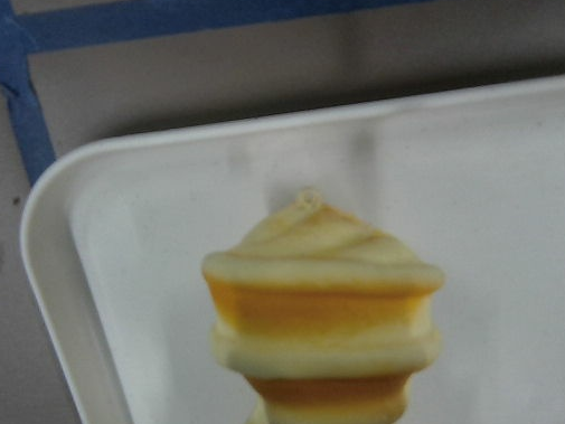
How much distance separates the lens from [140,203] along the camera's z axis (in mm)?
155

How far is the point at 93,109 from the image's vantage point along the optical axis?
0.485 ft

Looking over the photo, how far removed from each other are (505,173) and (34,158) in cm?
13.7

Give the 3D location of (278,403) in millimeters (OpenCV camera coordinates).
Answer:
(-1, 44, 118)

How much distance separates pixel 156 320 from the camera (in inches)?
6.69

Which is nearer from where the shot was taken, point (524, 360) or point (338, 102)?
point (338, 102)

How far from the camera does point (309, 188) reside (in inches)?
6.00

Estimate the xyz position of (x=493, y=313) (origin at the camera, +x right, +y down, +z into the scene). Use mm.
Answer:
(68, 33, 166)

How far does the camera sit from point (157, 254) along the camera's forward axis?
0.16 m

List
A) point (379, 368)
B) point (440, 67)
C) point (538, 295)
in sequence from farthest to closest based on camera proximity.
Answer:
point (538, 295) > point (440, 67) > point (379, 368)

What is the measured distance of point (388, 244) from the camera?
4.87 inches

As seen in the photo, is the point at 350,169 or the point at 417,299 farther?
the point at 350,169

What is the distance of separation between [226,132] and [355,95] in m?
0.04

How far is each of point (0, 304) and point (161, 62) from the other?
9.8 centimetres

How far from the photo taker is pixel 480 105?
143 mm

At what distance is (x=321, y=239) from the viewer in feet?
0.40

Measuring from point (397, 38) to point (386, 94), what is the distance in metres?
0.01

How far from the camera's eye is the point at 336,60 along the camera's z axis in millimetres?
142

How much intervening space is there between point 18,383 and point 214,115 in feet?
0.40

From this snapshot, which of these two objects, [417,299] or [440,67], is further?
[440,67]

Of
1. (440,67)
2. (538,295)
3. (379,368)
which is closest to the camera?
(379,368)

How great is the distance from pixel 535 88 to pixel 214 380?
5.25 inches

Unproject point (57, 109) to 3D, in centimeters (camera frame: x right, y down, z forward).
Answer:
(-6.4, -2.9, 14.8)
